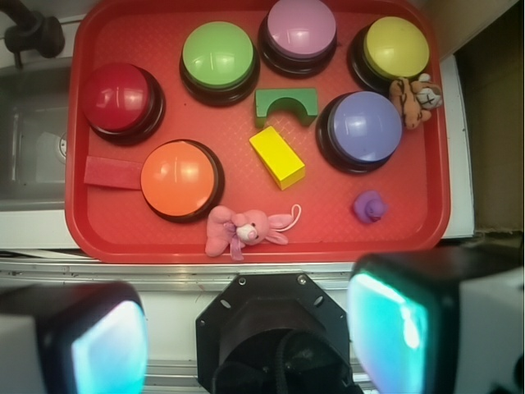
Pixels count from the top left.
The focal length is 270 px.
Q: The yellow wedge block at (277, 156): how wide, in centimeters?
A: 3.2cm
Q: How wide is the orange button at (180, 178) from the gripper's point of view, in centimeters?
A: 7.9cm
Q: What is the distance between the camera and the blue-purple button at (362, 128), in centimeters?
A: 26.2cm
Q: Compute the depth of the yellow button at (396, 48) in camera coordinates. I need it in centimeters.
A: 26.8cm
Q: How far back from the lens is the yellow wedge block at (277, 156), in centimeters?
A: 27.6cm
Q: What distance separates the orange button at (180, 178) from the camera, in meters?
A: 0.257m
